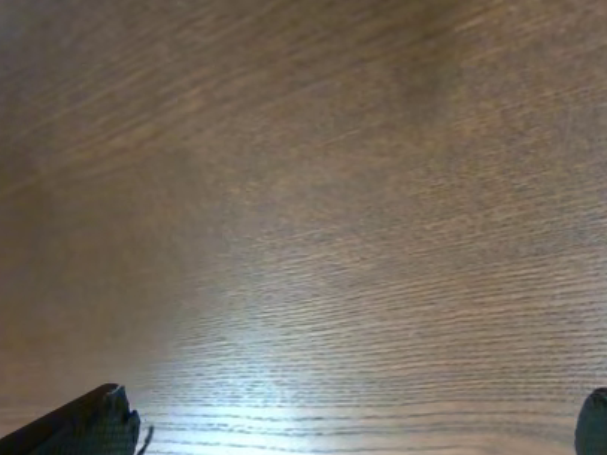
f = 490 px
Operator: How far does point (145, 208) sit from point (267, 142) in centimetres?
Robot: 8.1 cm
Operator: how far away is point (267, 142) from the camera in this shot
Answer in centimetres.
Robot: 20.2 cm
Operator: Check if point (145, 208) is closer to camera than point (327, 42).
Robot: no
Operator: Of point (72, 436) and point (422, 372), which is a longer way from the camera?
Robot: point (422, 372)
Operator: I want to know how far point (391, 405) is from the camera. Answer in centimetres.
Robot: 21.7 cm
